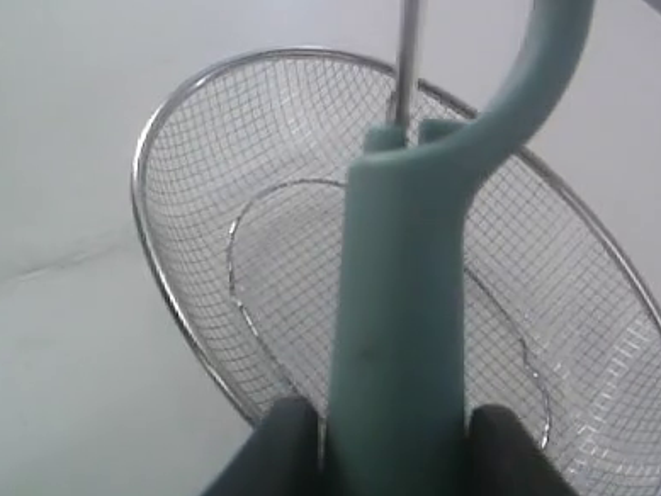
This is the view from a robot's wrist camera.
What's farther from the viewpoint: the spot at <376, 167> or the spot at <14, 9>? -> The spot at <14, 9>
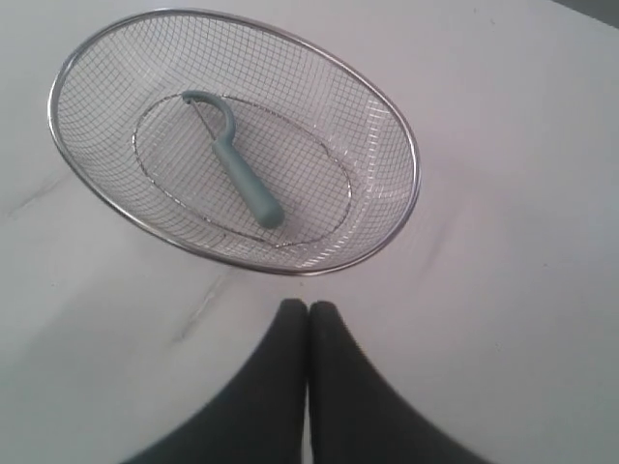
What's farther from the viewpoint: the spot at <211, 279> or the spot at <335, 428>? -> The spot at <211, 279>
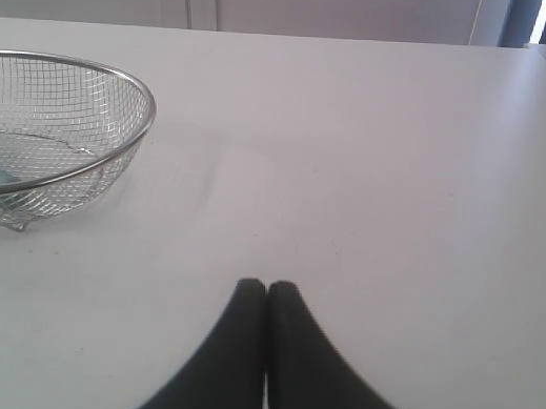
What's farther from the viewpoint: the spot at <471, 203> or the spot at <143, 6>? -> The spot at <143, 6>
